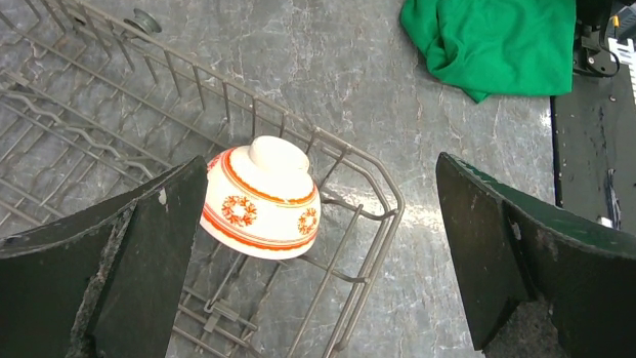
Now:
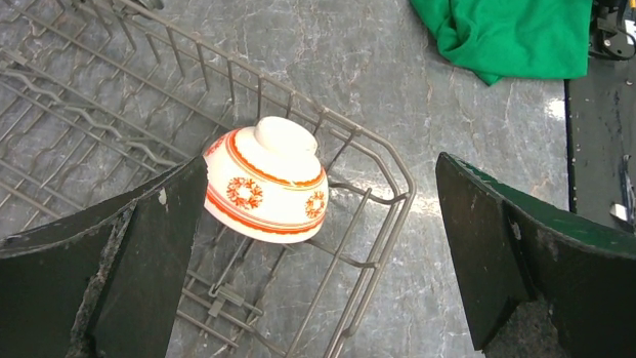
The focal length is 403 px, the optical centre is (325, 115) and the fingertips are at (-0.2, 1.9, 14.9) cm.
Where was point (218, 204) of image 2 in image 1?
[213, 222]
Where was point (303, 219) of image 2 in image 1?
[296, 235]
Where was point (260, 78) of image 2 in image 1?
[254, 99]
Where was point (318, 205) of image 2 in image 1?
[310, 222]
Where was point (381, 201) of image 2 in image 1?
[372, 217]
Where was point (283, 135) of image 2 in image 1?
[276, 154]
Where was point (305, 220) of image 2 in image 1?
[298, 236]
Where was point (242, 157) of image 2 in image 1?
[236, 176]
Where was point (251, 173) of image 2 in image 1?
[245, 192]
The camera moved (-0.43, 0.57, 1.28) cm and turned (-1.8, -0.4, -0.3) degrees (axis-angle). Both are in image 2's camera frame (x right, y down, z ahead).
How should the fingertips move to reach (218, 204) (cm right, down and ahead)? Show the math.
In image 1: (213, 222)
Lens distortion: small
With the camera's turn undone = (213, 222) rotated by (1.8, 0.4, 0.3) degrees = (216, 208)
Shift in y = 208 - 204 = 4 px, too small to triangulate
Depth by eye ≈ 28.1 cm
Right of the camera = (x - centre x) × depth / focal length = (218 - 325) × 28.1 / 403 = -7.5 cm
Down from the camera = (y - centre y) × depth / focal length = (204 - 115) × 28.1 / 403 = 6.2 cm
From the fingertips = (right, down, depth) - fingertips = (-7.5, 6.2, 28.1) - (-0.2, 1.9, 14.9) = (-7.3, 4.3, 13.2) cm
Between the fingers? no
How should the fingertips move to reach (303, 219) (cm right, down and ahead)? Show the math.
In image 1: (296, 235)
Lens distortion: small
With the camera's turn undone = (296, 235) rotated by (1.8, 0.4, 0.3) degrees = (298, 221)
Shift in x = 298 - 303 = -5 px, too small to triangulate
Depth by eye ≈ 29.3 cm
Right of the camera = (x - centre x) × depth / focal length = (303 - 325) × 29.3 / 403 = -1.6 cm
Down from the camera = (y - centre y) × depth / focal length = (219 - 115) × 29.3 / 403 = 7.6 cm
From the fingertips = (right, down, depth) - fingertips = (-1.6, 7.6, 29.3) - (-0.2, 1.9, 14.9) = (-1.4, 5.7, 14.4) cm
Between the fingers? no
